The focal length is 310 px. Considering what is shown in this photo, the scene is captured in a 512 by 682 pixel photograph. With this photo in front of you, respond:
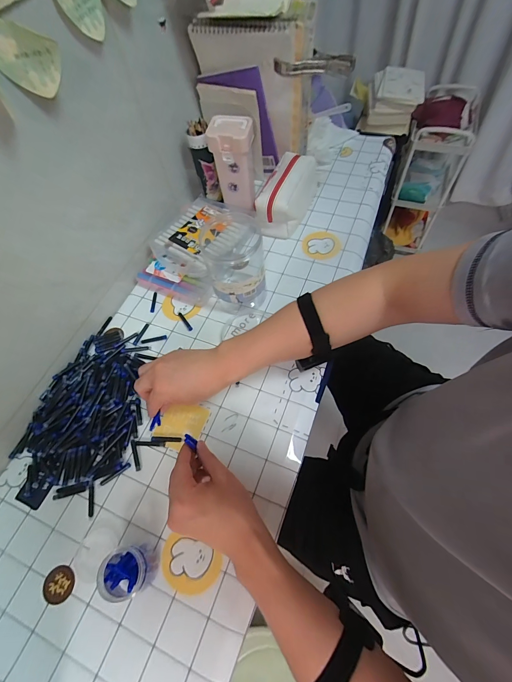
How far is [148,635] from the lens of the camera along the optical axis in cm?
36.4

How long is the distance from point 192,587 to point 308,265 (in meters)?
0.56

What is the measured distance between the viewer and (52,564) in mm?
407

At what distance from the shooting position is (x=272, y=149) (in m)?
0.71

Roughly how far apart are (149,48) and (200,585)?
2.723 feet

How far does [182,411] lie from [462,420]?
37.6 cm

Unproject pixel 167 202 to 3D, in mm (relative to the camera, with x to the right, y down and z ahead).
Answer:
(-193, -301, 668)

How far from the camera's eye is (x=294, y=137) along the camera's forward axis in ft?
2.30

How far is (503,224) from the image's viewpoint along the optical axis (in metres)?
1.60

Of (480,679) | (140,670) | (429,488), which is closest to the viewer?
(480,679)

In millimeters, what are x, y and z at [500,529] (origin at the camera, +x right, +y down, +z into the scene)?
(187, 144, 233)

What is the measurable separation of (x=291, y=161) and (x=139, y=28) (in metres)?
0.34

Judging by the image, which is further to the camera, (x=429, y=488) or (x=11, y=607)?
(x=11, y=607)

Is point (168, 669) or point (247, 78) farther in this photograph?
point (247, 78)

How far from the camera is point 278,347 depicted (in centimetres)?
41.3

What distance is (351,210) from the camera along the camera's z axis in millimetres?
708

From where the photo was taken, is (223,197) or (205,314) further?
(223,197)

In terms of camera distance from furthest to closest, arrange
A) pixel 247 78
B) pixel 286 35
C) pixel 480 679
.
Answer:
1. pixel 247 78
2. pixel 286 35
3. pixel 480 679

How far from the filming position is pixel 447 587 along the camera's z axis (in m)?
0.27

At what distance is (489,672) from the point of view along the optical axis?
219 mm

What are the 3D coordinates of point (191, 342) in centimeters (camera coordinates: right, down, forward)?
(-11.9, 0.2, 56.0)

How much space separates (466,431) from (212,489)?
0.27 meters

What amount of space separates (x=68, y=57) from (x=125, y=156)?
164 millimetres
